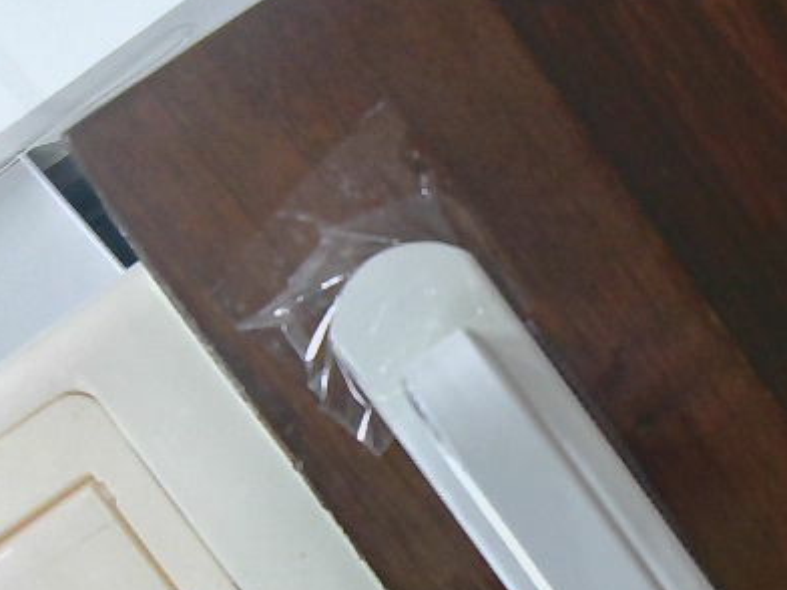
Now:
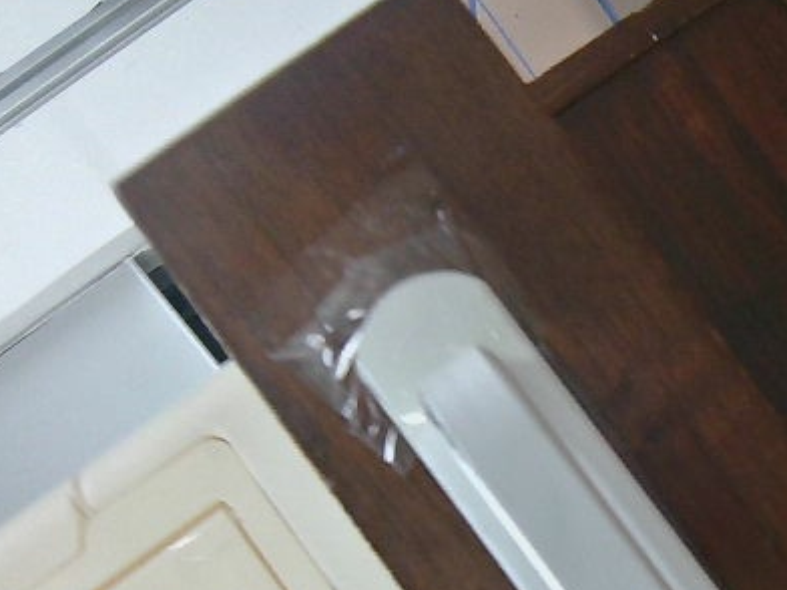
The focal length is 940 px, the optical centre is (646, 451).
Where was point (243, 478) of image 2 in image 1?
[115, 444]
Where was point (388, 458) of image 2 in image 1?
moved
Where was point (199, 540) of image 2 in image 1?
[59, 524]
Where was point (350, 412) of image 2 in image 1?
moved
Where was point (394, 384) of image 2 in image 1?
moved
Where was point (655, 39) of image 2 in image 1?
out of view
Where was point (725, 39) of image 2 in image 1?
out of view
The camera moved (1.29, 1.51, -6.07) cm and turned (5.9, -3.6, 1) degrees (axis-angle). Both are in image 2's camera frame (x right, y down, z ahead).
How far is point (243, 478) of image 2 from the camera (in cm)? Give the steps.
Match in image 1: (115, 444)
Lens distortion: small
Corrected for the turn = (115, 444) rotated by (-5.9, 3.6, -1) degrees = (189, 548)
Disparity in y = 548 - 478 = 70 px
Pixels from centre = 548 - 451 = 97 px
Depth = (focal length * move down - pixels from centre * move ahead) / disparity = (940 * 1.51 - 97 * (-6.07)) / 70 = (1419.4 - (-588.79)) / 70 = 2008.19 / 70 = 28.7 cm
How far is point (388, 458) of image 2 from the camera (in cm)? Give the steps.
Match in image 1: it moved, so can't triangulate
Estimated depth: about 17.4 cm
